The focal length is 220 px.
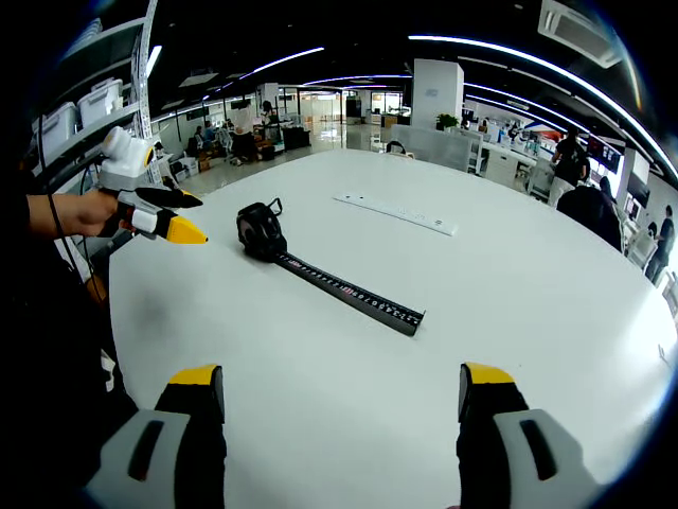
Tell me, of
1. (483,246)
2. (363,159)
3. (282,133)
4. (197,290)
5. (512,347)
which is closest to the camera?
(512,347)

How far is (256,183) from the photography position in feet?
2.242

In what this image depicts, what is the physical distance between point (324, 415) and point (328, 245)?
273mm

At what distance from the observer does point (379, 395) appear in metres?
0.189

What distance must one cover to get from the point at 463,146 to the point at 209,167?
195.19 inches

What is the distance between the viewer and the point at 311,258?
0.360 metres

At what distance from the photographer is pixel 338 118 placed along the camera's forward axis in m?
5.363

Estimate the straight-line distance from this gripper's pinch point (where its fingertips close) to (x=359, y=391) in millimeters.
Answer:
95

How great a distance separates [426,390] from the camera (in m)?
0.188

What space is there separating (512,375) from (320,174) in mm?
745

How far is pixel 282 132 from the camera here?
4.264 m

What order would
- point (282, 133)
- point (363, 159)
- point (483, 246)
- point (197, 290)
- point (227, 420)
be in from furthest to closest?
point (282, 133)
point (363, 159)
point (483, 246)
point (197, 290)
point (227, 420)

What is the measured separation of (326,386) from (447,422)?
128 millimetres

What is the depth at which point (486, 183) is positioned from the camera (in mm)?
724

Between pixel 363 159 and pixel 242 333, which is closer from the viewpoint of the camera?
pixel 242 333

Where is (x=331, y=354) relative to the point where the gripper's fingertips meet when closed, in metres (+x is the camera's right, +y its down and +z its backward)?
(-0.017, 0.039, -0.102)

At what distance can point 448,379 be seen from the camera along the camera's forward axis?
7.66 inches

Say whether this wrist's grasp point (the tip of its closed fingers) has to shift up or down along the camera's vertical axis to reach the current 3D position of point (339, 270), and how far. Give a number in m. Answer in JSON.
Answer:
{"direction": "up", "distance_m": 0.047}

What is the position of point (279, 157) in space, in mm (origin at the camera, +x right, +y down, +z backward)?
(-1292, -2100, -4072)

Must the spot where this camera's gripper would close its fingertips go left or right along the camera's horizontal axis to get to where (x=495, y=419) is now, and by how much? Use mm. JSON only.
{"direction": "right", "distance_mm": 51}

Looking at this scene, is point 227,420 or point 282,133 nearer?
point 227,420

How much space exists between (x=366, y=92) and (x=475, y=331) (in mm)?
6747

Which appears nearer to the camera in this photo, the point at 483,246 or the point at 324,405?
the point at 324,405

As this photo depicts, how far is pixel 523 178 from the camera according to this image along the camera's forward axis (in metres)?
2.372

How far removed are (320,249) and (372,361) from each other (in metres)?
0.212

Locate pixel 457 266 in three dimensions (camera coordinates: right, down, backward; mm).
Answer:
(188, 9, -336)

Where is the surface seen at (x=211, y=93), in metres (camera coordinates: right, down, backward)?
(-3.562, -4.528, -3.993)
